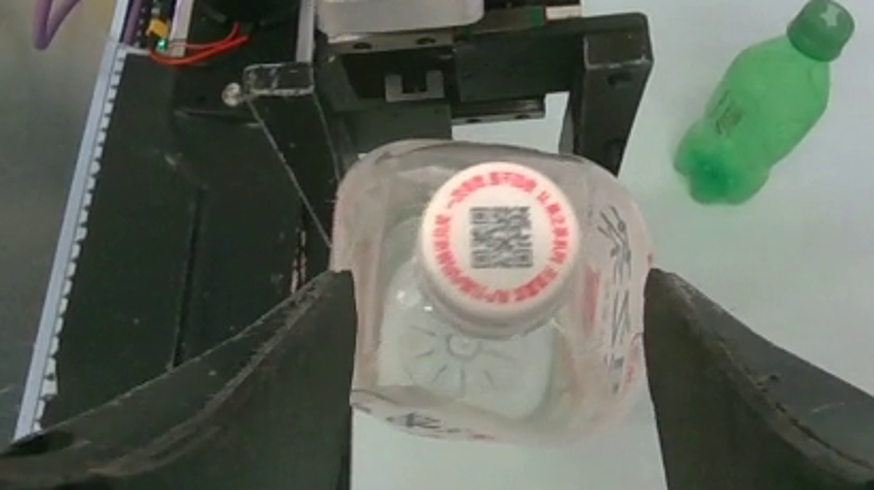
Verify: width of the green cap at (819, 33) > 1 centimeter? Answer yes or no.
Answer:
yes
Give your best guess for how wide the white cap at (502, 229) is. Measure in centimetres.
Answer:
My estimate is 2.9 centimeters.
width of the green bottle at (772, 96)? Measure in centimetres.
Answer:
My estimate is 5.7 centimeters.
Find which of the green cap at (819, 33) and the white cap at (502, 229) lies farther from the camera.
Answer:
That's the green cap.
